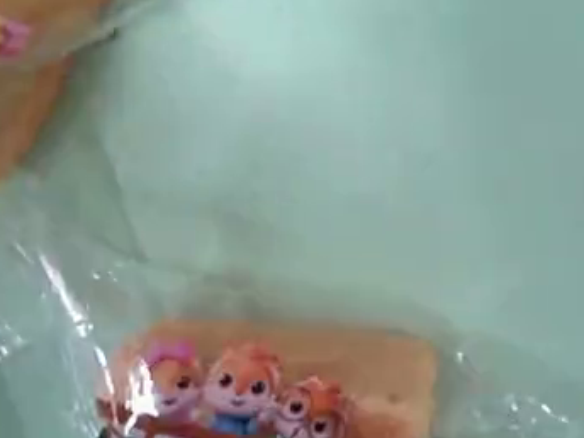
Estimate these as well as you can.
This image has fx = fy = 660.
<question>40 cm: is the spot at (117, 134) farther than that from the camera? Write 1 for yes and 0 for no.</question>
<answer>0</answer>
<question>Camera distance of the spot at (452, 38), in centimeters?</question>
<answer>Roughly 13.8 cm</answer>
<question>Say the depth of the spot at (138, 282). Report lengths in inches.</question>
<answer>Roughly 6.9 in</answer>
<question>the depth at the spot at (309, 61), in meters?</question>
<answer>Roughly 0.147 m</answer>
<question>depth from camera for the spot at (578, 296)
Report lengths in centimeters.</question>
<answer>Roughly 14.8 cm</answer>
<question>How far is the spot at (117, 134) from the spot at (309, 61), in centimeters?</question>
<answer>Roughly 5.2 cm</answer>
